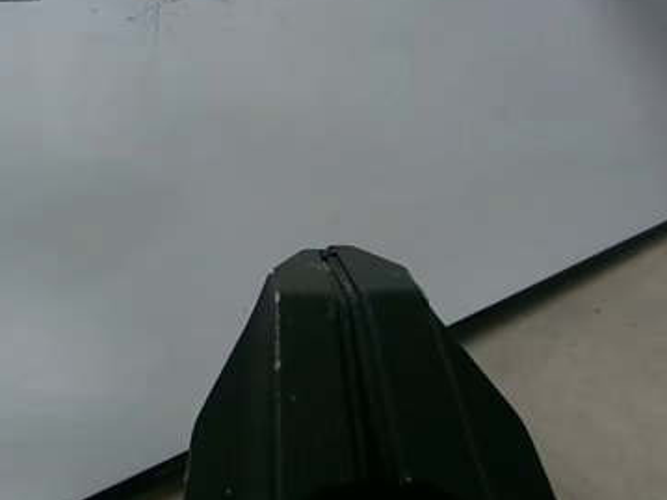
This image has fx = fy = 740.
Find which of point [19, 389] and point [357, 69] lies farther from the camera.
Point [357, 69].

